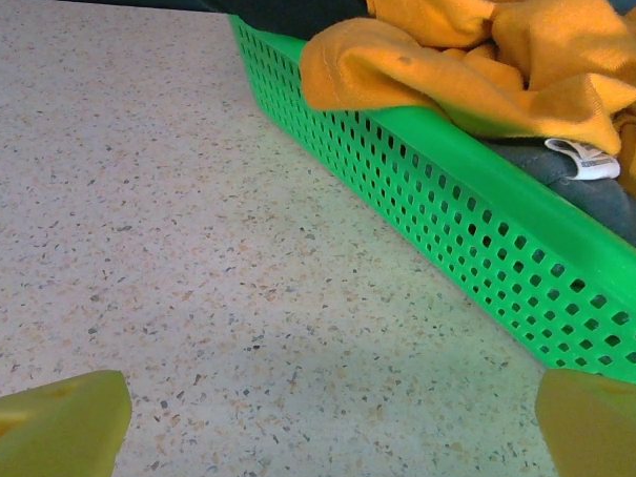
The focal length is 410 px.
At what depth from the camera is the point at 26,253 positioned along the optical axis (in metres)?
0.212

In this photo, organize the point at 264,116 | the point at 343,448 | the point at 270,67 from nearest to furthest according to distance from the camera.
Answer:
the point at 343,448, the point at 270,67, the point at 264,116

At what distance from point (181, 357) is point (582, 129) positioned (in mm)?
171

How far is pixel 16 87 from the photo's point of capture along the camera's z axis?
308 mm

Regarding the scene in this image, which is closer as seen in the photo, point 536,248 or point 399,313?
point 536,248

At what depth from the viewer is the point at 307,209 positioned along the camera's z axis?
23.9 cm

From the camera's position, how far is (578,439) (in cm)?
7.8

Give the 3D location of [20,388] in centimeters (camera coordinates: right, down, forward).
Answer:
(-12.2, 6.1, 16.9)

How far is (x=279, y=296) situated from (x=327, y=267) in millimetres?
30

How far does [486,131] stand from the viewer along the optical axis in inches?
4.99

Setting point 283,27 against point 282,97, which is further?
point 282,97

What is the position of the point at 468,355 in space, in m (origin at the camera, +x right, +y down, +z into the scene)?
(0.068, 0.053, 0.185)

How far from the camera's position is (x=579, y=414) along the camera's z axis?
3.06 inches

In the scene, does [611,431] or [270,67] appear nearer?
[611,431]

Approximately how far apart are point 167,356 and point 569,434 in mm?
153

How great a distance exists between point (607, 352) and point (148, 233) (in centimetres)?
21.2

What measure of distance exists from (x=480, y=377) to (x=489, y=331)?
0.024 meters

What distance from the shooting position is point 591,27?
0.135 meters

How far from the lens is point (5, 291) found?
0.197 m

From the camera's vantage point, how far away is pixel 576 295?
0.132 m

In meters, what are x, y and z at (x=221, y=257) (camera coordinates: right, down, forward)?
(-0.050, 0.010, 0.215)

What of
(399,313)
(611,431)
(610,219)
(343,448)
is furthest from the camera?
(399,313)

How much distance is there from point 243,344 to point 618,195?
15.2cm
